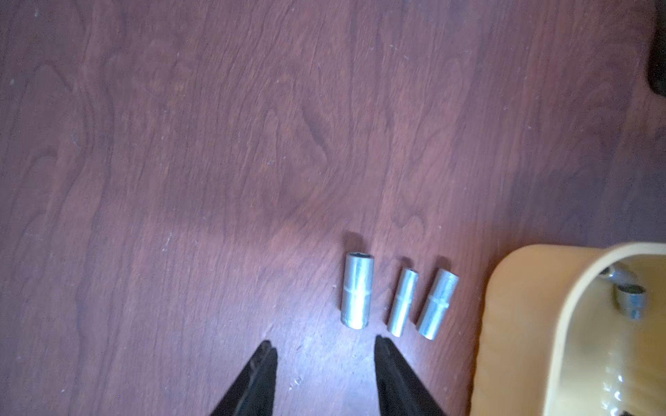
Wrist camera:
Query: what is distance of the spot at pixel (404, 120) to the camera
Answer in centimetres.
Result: About 17.3 centimetres.
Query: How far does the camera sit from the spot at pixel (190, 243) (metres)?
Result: Depth: 0.161 metres.
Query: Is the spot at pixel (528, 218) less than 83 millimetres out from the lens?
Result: No
